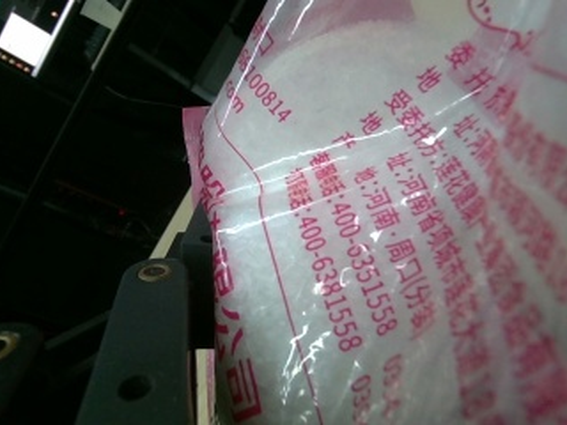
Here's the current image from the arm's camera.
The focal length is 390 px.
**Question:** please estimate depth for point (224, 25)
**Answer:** 1.55 metres

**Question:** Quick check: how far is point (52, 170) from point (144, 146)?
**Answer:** 0.40 metres

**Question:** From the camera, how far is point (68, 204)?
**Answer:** 1.43 metres

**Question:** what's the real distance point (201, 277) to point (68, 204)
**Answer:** 1.56 metres

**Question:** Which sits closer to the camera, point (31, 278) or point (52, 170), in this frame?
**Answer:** Point (52, 170)

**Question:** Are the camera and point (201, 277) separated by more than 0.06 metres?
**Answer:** Yes

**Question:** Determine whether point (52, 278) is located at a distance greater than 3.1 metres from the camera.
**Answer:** No

